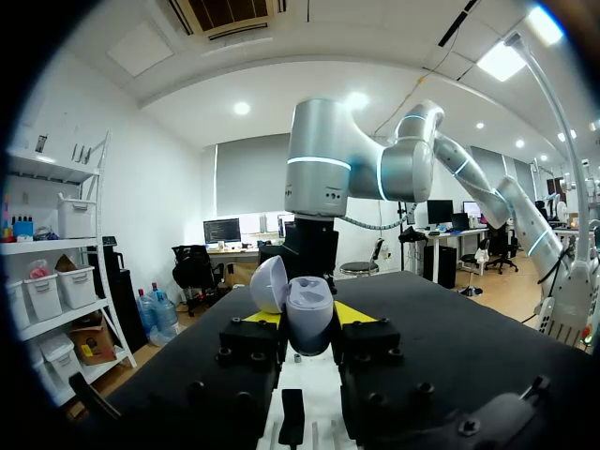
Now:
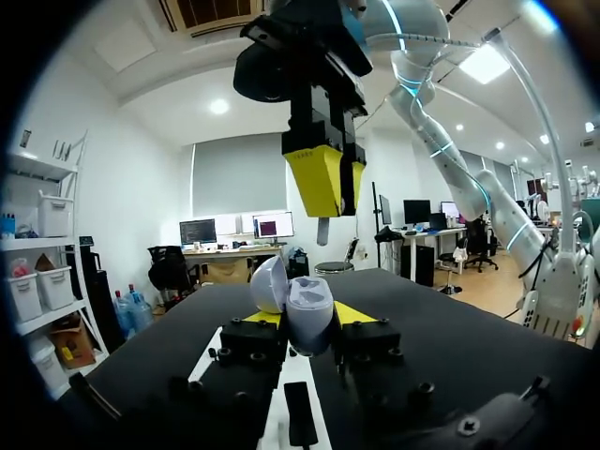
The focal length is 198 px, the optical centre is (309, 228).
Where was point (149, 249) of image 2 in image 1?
[173, 249]
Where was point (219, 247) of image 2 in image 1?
[244, 246]
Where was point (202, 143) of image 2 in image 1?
[224, 144]
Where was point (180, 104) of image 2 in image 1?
[201, 106]
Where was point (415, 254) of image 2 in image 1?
[438, 255]
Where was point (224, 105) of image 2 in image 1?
[245, 106]
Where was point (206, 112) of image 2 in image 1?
[227, 113]
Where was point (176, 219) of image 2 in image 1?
[200, 219]
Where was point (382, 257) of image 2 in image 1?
[406, 257]
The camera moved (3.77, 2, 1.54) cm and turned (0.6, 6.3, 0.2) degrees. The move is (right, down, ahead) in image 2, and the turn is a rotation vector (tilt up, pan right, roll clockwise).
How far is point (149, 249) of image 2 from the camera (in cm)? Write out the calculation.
In image 1: (173, 249)
Lens distortion: too large to triangulate
Depth by eye ≈ 158.5 cm
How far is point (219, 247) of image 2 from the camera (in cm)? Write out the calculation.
In image 1: (244, 246)
Lens distortion: too large to triangulate
Depth by eye ≈ 244.1 cm
